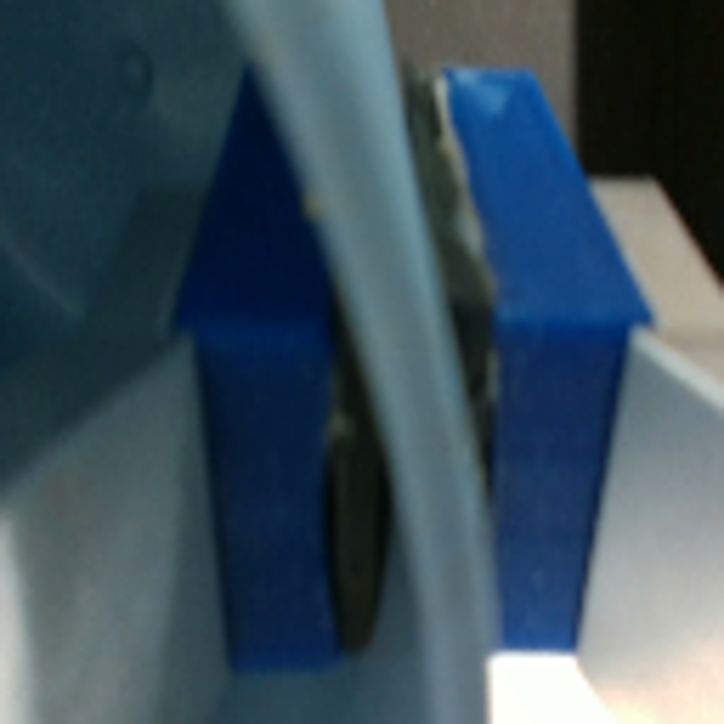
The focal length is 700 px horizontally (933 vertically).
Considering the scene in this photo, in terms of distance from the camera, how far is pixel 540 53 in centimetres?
59.8

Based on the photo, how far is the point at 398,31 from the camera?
0.577 m

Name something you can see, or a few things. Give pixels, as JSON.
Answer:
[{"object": "pale blue curved wall", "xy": [364, 313]}]

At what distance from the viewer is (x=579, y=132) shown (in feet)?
1.993

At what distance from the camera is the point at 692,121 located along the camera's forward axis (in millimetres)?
607

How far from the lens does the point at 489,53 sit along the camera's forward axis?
59.1 cm
